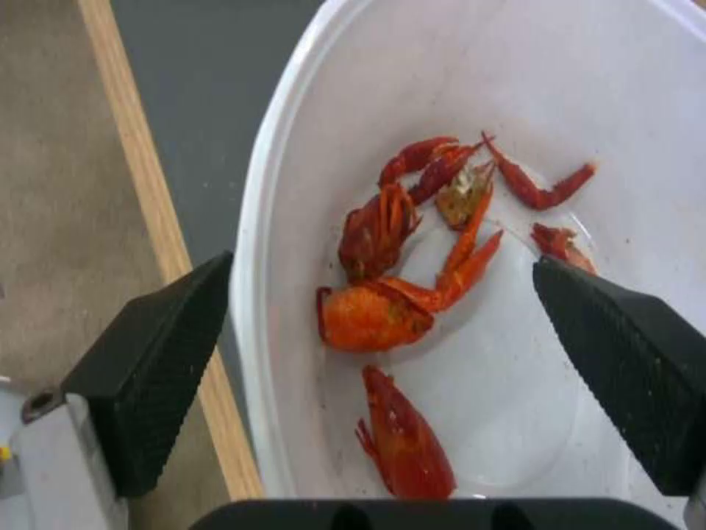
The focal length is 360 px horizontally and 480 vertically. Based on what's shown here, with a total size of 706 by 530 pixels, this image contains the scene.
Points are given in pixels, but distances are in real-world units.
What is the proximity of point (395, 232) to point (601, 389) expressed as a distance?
105 mm

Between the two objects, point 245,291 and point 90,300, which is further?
point 90,300

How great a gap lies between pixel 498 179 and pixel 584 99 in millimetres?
55

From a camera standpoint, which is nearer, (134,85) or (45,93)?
(134,85)

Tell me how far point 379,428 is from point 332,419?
28 mm

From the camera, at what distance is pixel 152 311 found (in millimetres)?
84

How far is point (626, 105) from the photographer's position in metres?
0.180

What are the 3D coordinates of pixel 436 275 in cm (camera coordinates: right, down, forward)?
(4.5, 0.6, 19.4)

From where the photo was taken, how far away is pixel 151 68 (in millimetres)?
208

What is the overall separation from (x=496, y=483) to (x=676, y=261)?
129 mm

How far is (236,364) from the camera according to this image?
176 mm

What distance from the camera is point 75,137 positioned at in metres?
0.974

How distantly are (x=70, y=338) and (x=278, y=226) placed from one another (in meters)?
1.008

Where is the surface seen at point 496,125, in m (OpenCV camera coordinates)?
(0.084, -0.060, 0.209)

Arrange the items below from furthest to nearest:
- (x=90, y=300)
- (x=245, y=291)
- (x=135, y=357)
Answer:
(x=90, y=300) > (x=245, y=291) > (x=135, y=357)

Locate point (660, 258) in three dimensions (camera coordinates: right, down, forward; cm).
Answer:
(16.7, -0.1, 19.2)

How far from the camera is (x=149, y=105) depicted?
0.666ft

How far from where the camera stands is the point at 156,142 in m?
0.199

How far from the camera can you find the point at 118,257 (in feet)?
3.032

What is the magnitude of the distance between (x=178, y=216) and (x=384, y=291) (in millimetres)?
114

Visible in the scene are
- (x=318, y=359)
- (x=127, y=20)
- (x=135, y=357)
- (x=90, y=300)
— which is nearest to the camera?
(x=135, y=357)

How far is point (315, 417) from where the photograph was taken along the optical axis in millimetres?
175
